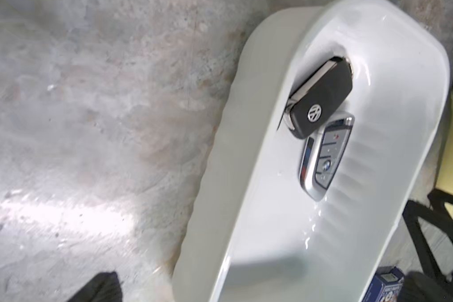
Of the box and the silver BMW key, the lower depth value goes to the silver BMW key.
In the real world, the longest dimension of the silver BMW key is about 6.9 cm.
